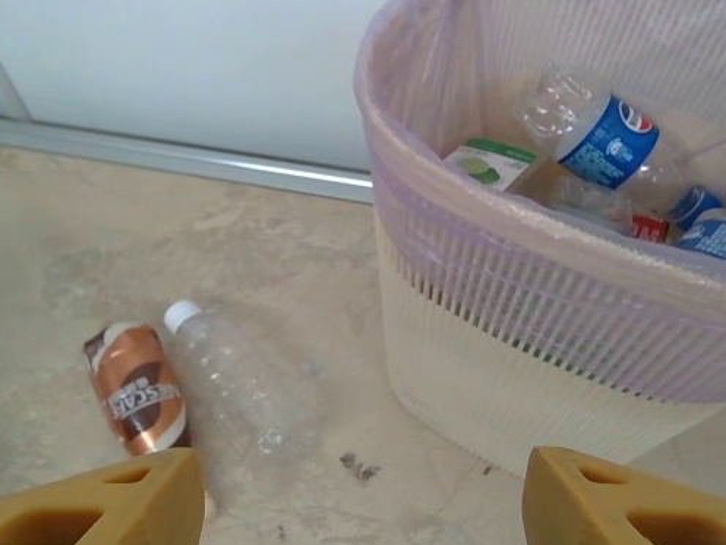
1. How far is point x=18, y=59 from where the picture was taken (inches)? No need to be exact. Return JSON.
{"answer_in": 27}
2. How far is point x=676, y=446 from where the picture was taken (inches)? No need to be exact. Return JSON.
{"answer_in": 18}
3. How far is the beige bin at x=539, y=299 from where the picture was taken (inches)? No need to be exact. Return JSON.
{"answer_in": 9}
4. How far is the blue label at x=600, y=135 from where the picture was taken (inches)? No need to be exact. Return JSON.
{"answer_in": 15}
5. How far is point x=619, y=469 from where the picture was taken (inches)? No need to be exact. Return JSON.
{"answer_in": 3}
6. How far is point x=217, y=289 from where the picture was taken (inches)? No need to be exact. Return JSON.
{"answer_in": 21}
